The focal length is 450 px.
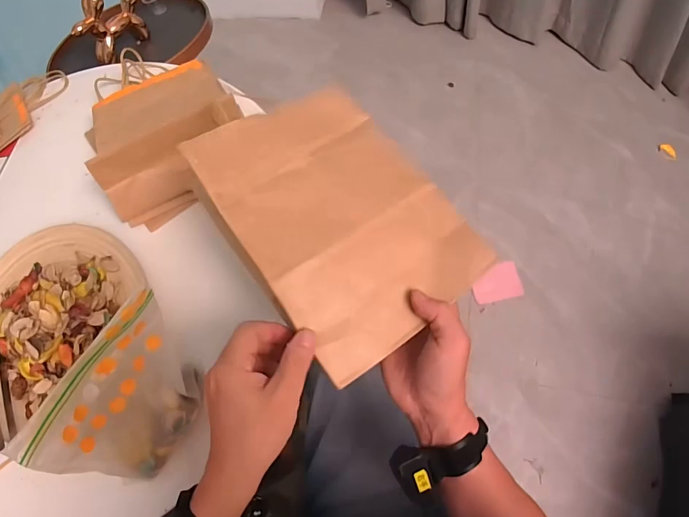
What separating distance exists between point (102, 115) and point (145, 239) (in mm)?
245

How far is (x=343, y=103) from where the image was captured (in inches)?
18.87

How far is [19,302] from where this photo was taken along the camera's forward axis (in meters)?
0.429

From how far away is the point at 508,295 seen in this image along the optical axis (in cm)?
116.1

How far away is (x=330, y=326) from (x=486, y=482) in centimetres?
22.5

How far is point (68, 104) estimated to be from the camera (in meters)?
0.712

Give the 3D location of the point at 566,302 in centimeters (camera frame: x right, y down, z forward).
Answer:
(64.4, 10.9, 117.1)

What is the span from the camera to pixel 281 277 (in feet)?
1.252

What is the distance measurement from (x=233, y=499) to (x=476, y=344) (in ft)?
2.972

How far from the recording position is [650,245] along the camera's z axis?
4.504 ft

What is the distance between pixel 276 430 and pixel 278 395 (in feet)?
0.098

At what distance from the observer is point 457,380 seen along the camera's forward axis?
0.385 m

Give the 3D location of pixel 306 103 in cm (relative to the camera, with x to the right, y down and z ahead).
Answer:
(-3.5, -16.6, 46.2)

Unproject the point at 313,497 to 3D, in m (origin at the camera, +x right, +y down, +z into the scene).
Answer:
(-0.031, 0.339, 0.577)

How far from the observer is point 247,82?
5.402 feet

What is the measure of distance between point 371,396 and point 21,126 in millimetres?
793

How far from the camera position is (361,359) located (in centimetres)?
38.6
